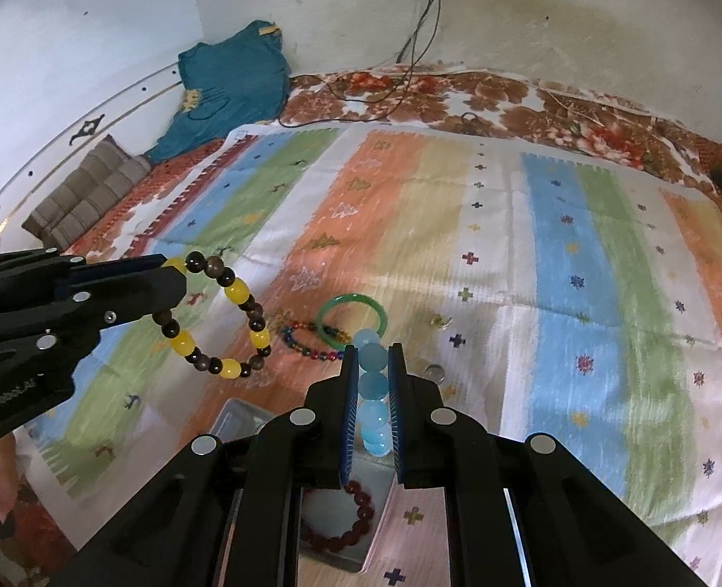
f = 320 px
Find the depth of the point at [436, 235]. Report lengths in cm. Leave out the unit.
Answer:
40.5
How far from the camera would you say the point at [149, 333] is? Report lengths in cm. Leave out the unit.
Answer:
35.6
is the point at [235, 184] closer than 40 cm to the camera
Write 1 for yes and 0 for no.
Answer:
0
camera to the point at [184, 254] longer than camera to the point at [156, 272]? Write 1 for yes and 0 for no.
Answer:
1
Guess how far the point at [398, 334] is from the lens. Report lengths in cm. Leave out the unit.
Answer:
32.5
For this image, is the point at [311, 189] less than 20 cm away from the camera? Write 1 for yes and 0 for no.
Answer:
0
